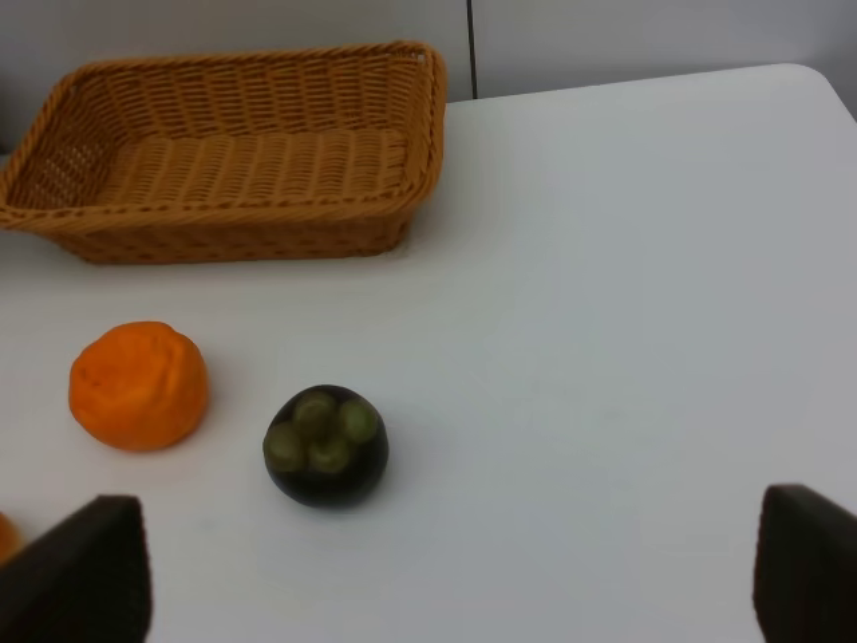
The left/right displacement of the mangosteen at <327, 446> relative to the tool tip is 1.8 inches left.
Along the gripper's pointing direction, the mangosteen at <327, 446> lies ahead of the fingertips by 9.3 inches.
